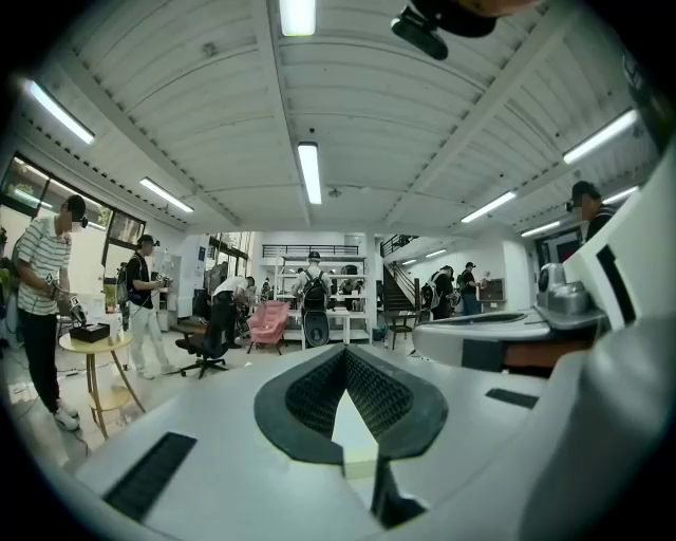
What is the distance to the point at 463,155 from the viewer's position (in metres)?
1.564

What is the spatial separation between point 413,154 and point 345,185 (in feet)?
3.479

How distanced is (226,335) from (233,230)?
3032 mm

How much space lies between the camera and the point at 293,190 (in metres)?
2.540

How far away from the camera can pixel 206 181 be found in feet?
6.403

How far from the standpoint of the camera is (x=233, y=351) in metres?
2.218

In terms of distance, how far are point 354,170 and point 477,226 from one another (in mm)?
4032

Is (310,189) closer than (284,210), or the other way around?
(310,189)

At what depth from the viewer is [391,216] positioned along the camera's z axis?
11.166 ft

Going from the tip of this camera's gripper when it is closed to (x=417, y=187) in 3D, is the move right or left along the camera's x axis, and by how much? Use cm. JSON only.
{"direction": "right", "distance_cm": 116.7}

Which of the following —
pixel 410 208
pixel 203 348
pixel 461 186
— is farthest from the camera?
pixel 410 208

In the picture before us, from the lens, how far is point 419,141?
1.483 m

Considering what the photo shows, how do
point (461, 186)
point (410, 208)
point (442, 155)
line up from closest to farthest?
1. point (442, 155)
2. point (461, 186)
3. point (410, 208)

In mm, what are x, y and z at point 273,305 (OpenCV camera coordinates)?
(-1335, 684, 2864)

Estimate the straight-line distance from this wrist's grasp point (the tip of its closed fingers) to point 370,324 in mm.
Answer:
3473

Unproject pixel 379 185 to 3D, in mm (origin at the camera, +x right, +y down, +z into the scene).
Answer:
(602, -1400, 2435)

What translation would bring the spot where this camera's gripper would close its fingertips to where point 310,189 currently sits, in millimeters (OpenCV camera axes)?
(-456, -1139, 1894)

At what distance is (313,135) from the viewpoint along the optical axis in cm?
148.0

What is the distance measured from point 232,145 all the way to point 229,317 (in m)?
2.109

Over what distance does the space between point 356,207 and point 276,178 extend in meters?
1.684

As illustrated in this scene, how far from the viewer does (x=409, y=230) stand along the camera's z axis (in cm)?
395.0

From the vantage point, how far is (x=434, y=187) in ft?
7.757

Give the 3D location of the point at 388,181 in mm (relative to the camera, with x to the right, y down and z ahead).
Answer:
(717, -1423, 2323)

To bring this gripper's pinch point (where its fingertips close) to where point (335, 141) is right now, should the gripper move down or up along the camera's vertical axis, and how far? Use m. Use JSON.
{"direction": "up", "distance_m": 1.558}

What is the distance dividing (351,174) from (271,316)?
276.8cm

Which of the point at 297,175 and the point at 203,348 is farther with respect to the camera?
the point at 297,175

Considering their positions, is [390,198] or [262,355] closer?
[262,355]
